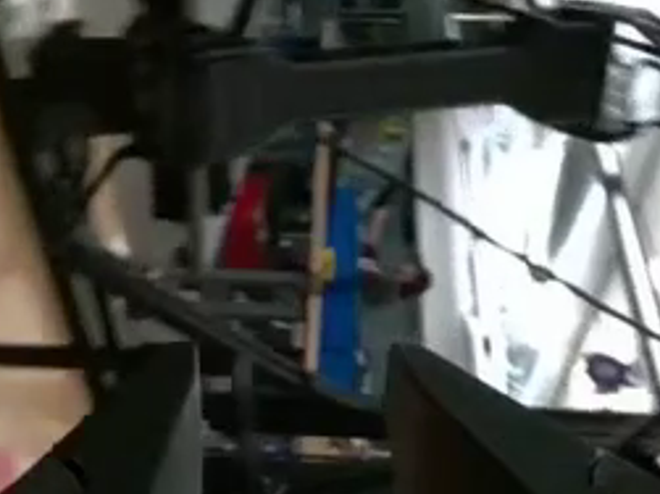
Ranking point 595,253 and point 98,474 by depth, the farther comes out as point 595,253.
Comparing how far point 80,148 and point 582,237 are from the camera, the farther is point 582,237.
The depth at point 201,161 is 0.51 meters.
Along the camera's viewing axis, point 190,156 is 0.50 meters out.
Taking depth into account, point 80,148 and point 216,56 are 0.14 meters apart.
The distance from the camera to point 216,56 is 0.50 meters.
Point 98,474 and point 582,237 sit about 4.10 meters from each other.
